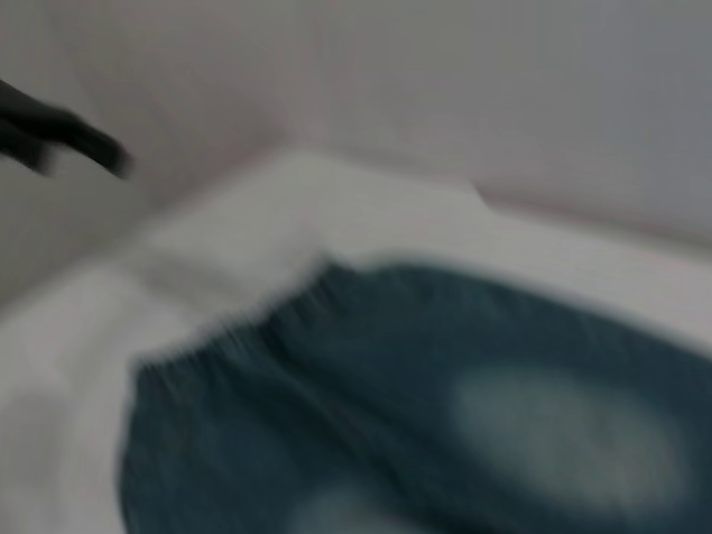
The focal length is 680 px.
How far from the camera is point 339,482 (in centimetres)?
51.6

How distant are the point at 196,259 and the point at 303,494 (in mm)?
483

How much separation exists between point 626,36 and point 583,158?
0.125 metres

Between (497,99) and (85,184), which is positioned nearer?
(497,99)

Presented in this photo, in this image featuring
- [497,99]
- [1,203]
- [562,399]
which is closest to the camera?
[562,399]

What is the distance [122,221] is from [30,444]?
81.2cm

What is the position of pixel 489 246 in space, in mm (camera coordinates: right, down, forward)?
(143, -22, 724)

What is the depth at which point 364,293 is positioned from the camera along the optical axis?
0.725 m

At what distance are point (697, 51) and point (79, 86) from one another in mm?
1150

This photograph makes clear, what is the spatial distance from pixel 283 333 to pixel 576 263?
0.303 m

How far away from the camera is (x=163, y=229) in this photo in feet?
3.454

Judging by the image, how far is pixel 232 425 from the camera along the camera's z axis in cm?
60.5

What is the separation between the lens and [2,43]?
1189 mm

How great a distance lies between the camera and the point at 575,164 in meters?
0.625

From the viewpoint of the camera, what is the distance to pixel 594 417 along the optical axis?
48.8cm

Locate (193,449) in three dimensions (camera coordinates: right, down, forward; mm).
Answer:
(-141, 159, 596)

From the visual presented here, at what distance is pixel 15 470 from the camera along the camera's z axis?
652 millimetres

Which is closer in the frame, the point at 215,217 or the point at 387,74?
the point at 387,74

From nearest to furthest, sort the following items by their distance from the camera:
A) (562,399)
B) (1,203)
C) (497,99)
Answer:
(562,399), (497,99), (1,203)

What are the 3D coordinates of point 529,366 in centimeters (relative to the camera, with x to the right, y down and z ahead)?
(14.0, 8.0, 54.8)

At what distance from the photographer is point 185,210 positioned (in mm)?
1092

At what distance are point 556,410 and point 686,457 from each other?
9.2 centimetres

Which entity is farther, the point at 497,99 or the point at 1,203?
the point at 1,203
